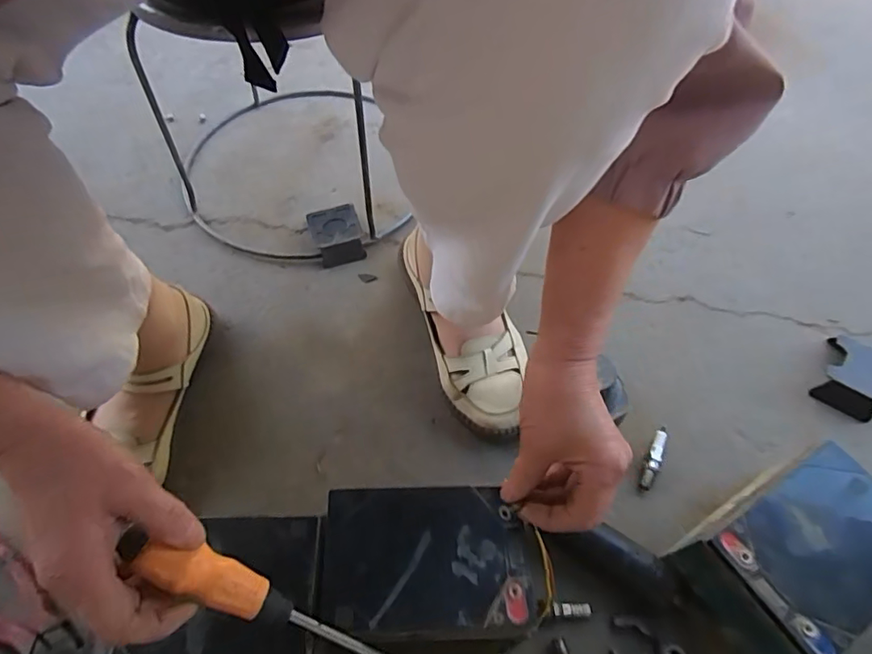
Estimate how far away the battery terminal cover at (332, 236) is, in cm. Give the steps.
Endpoints: (329, 208), (343, 265)
Real span ~ 7.4 cm
Span in pixels = sqrt((343 - 329)**2 + (265 - 208)**2) = 59 px
Focal length ~ 520 px
Distance = focal length * real span / span in pixels = 520 * 7.4 / 59 = 65.2 cm
